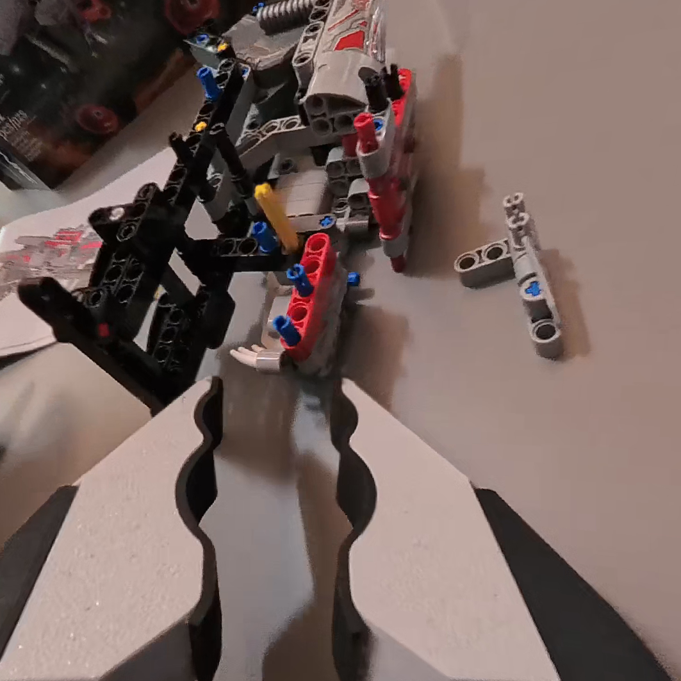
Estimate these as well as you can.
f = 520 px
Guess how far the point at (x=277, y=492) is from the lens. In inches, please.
About 6.4 in.

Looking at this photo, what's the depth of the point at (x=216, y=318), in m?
About 0.183 m.

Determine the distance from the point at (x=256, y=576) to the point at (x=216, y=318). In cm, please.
About 8.9 cm.

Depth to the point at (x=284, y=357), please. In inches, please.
About 6.0 in.

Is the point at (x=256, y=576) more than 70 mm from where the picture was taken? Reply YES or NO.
YES.

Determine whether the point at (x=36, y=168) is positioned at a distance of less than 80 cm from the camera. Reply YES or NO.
YES.

